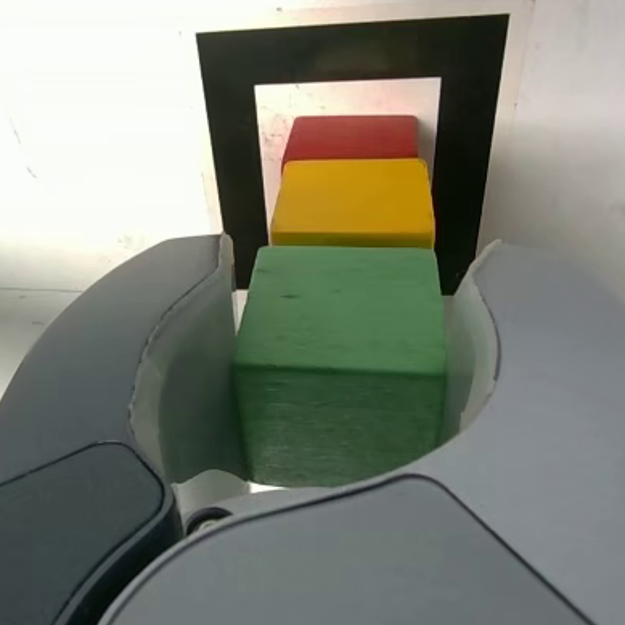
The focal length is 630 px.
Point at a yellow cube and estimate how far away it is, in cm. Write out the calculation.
Pixel: (368, 203)
Opposite edges: (277, 203), (431, 203)
Size in the image = 431 − 277 = 154 px
True size ≈ 4.0 cm
Depth = focal length × true size / size in the image = 630 × 4.0 / 154 = 16.4 cm
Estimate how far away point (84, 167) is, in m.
0.248
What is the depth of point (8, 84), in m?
0.232
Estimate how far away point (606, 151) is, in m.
0.205
